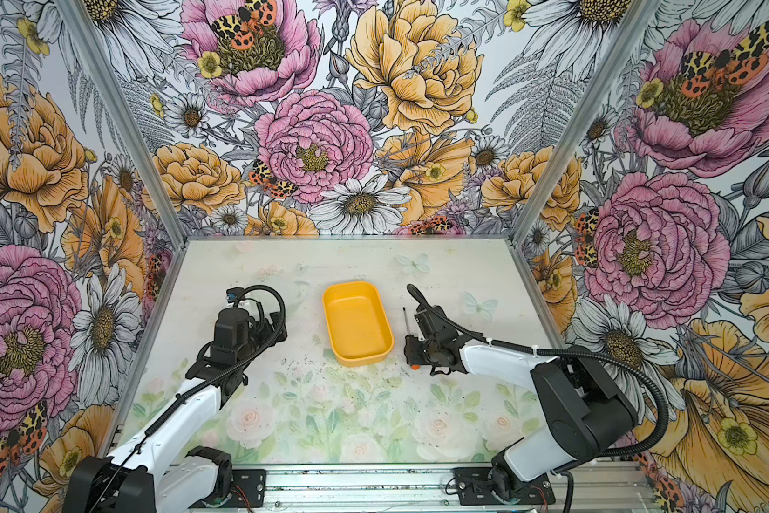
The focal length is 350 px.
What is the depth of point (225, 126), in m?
0.97
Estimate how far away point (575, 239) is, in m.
0.99
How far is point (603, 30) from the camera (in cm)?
80.4
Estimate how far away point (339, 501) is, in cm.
74.4
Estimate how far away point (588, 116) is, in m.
0.92
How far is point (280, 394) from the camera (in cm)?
89.0
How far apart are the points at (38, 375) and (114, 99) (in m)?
0.66
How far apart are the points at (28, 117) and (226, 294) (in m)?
0.48
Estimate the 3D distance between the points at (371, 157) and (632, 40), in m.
0.63
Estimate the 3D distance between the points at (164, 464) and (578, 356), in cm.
58.2
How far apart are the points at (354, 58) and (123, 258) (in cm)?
78.5
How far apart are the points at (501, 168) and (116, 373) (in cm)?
123.0
